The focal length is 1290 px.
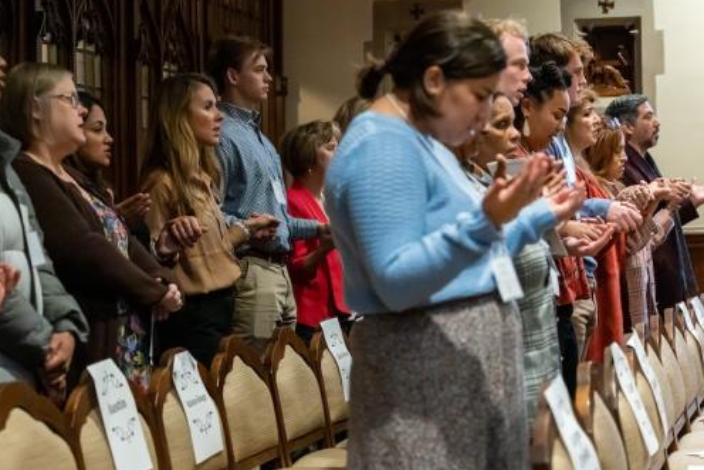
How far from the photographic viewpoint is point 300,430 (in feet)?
11.5

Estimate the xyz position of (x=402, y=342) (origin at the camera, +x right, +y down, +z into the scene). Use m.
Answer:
(0.07, 0.16, 1.92)

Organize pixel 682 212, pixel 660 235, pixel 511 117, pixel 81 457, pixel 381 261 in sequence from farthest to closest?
pixel 682 212
pixel 660 235
pixel 511 117
pixel 81 457
pixel 381 261

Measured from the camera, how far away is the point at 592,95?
186 inches

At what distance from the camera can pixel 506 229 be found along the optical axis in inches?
79.1

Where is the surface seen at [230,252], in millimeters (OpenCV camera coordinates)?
(-364, 51, 3869)

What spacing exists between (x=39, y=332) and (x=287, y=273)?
69.9 inches

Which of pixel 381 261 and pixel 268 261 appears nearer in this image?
pixel 381 261

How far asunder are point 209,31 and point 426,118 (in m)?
4.90

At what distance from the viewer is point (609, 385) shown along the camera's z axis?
2.64m

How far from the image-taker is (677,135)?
323 inches

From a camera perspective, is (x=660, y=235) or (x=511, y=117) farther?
(x=660, y=235)

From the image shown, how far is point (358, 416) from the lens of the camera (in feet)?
6.43

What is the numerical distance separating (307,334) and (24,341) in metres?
2.17

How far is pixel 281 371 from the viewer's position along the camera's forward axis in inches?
136

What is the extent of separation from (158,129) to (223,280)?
49 centimetres

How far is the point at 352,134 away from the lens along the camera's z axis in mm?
1949

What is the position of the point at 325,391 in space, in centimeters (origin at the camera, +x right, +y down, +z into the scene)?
(-8, 45, 374)

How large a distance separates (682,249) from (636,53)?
240cm

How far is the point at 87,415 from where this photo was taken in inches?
94.9

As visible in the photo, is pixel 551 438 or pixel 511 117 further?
pixel 511 117

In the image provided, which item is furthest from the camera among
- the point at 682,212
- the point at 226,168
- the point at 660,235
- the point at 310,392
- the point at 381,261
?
the point at 682,212

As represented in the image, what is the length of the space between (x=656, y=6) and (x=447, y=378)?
678 cm
